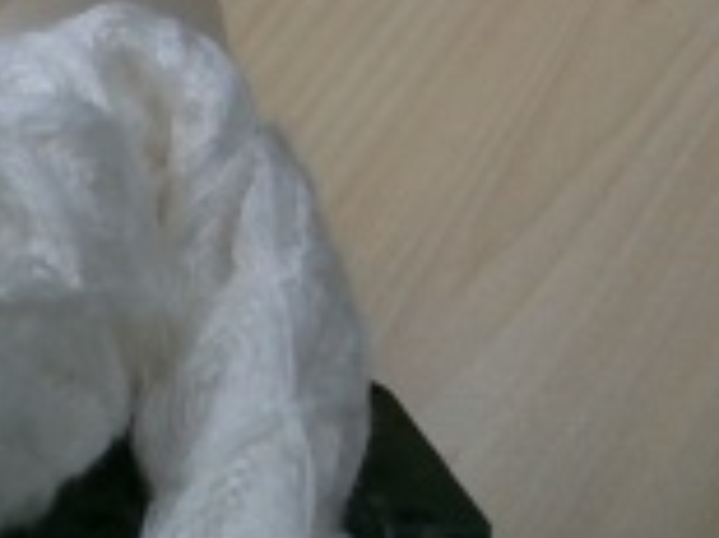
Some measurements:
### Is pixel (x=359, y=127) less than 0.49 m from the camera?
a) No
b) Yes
b) Yes

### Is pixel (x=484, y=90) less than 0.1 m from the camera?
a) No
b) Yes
a) No

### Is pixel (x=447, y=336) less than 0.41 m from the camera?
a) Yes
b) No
a) Yes

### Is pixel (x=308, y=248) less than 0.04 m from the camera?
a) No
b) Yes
a) No

